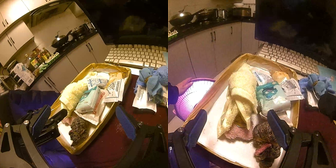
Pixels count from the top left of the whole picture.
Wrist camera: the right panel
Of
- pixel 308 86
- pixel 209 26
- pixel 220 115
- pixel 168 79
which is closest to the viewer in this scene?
pixel 220 115

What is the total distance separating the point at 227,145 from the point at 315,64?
1.276 ft

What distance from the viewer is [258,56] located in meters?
0.27

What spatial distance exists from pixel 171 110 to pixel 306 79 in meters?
1.00

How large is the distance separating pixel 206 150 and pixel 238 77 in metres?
0.13

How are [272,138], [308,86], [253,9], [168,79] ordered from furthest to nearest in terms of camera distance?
1. [253,9]
2. [168,79]
3. [308,86]
4. [272,138]

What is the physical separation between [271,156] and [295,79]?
19.4 cm

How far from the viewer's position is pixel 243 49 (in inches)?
59.00

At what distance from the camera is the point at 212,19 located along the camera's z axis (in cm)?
96.4

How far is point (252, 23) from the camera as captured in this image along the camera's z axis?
46.47 inches

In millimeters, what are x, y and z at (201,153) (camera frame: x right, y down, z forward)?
(-73, 111, 99)

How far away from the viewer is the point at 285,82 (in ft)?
0.69

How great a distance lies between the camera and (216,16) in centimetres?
103.2

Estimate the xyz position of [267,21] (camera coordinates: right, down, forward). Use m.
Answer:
(0.072, -0.247, 0.307)

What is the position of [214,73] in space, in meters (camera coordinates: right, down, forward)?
(-0.468, -0.135, 1.107)

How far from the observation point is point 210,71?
101.5 cm

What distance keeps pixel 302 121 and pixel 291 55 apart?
0.24 m

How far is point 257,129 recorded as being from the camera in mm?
125

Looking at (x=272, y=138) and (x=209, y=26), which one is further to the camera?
(x=209, y=26)

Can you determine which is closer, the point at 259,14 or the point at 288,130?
the point at 288,130

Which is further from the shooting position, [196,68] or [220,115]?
[196,68]

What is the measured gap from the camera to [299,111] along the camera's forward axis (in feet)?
0.64

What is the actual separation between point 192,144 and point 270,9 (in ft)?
1.40
